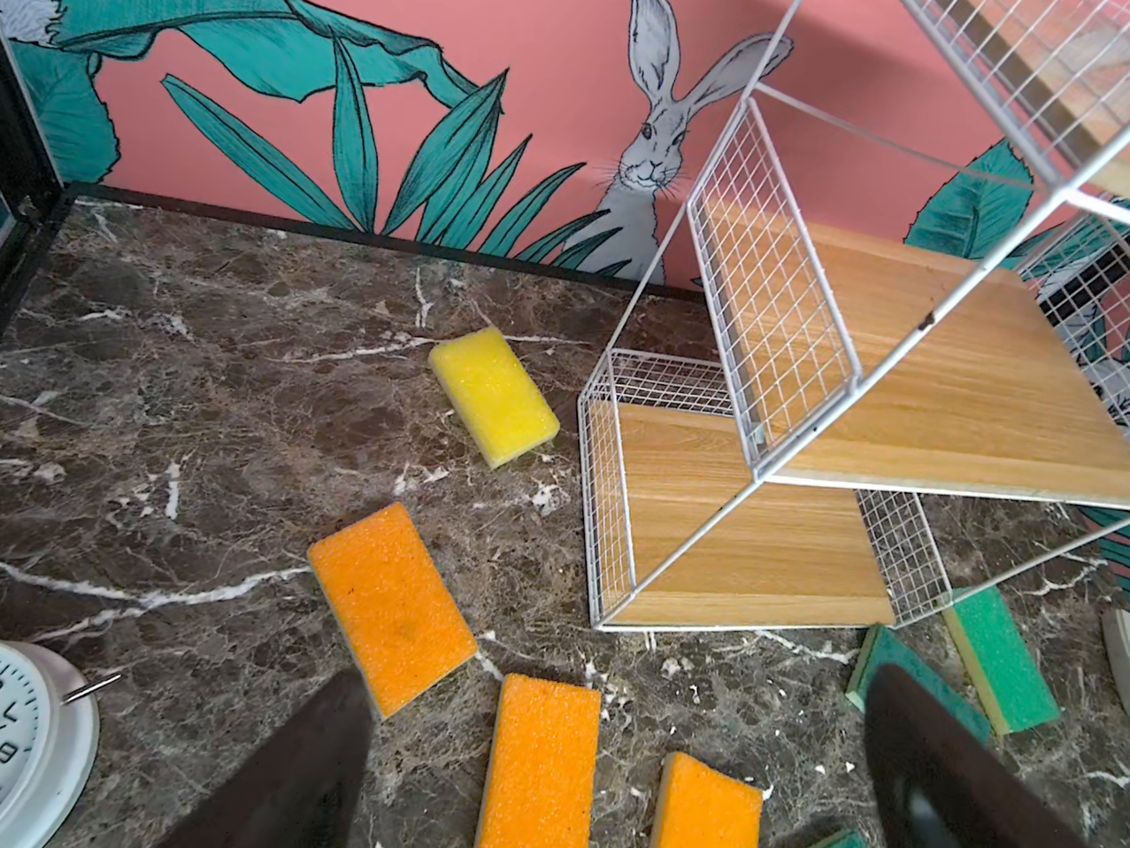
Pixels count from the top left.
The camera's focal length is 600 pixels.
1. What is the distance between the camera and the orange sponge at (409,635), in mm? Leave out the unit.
398
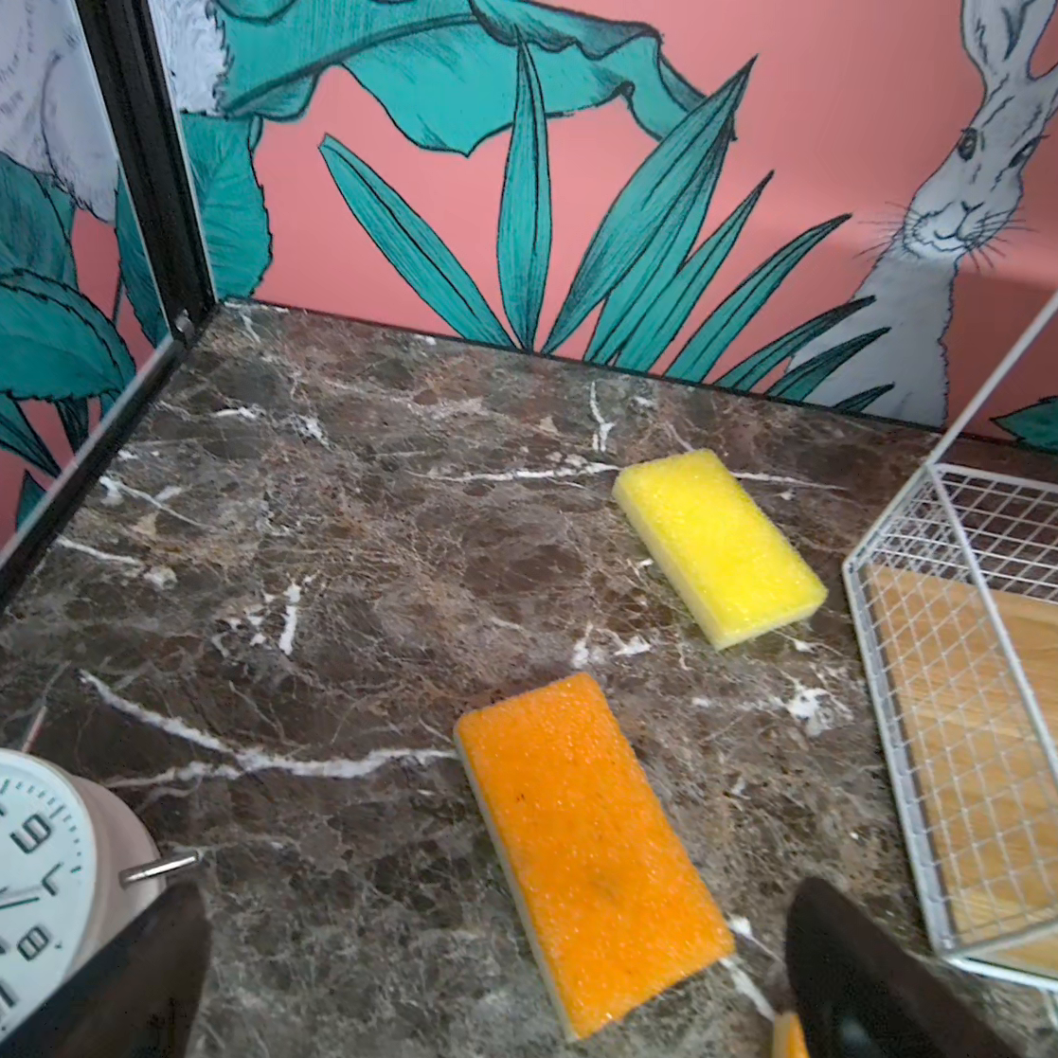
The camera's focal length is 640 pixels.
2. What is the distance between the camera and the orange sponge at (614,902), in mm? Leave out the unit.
240
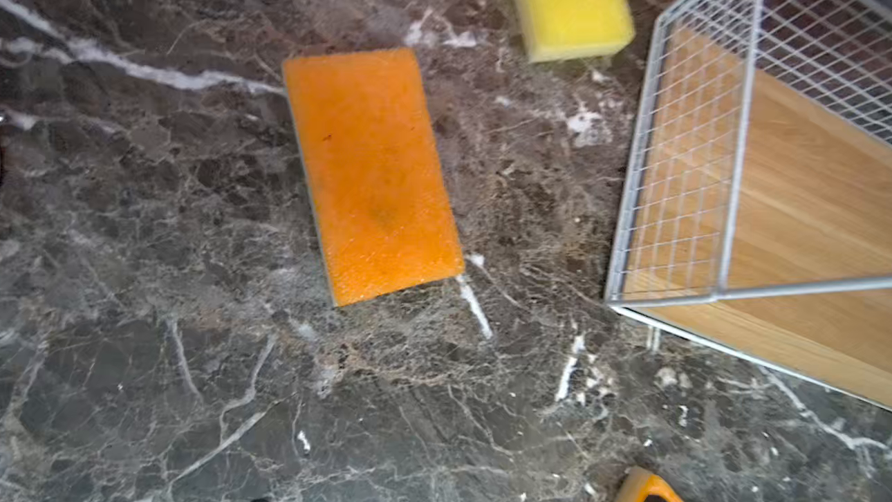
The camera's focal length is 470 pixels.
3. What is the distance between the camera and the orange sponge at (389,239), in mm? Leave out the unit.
232
